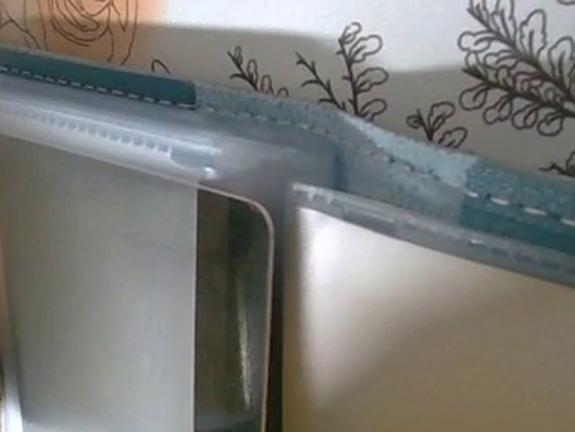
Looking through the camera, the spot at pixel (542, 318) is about 7 cm away.
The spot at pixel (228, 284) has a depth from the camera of 9 cm.
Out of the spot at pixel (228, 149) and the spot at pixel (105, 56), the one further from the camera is the spot at pixel (105, 56).
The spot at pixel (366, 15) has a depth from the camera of 8 cm.
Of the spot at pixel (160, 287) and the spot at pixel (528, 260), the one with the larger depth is the spot at pixel (160, 287).
